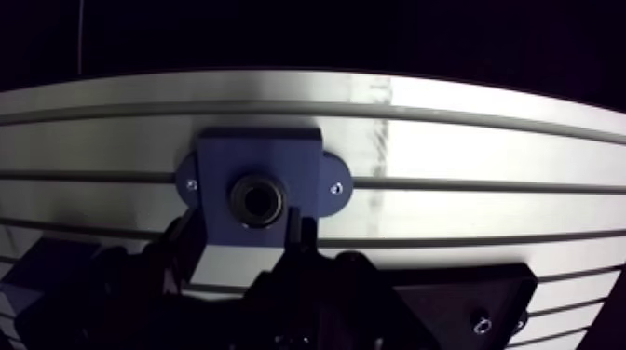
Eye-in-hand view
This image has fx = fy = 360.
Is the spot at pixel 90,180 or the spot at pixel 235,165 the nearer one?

In the comparison between the spot at pixel 90,180 and the spot at pixel 235,165, the closer to the camera is the spot at pixel 235,165.

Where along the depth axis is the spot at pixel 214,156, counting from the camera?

The spot at pixel 214,156 has a depth from the camera of 0.207m.

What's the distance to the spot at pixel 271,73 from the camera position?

The range from the camera to the spot at pixel 271,73 is 0.211m.

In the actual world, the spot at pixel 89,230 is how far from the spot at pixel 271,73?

As the crow flies, the spot at pixel 89,230 to the spot at pixel 271,73 is 0.200m.

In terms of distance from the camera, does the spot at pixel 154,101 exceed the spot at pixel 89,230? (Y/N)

N

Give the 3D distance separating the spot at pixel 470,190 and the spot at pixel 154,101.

From the spot at pixel 470,190 to the spot at pixel 154,101 it is 0.233m.

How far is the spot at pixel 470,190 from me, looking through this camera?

From where the picture was taken, the spot at pixel 470,190 is about 0.248m away.

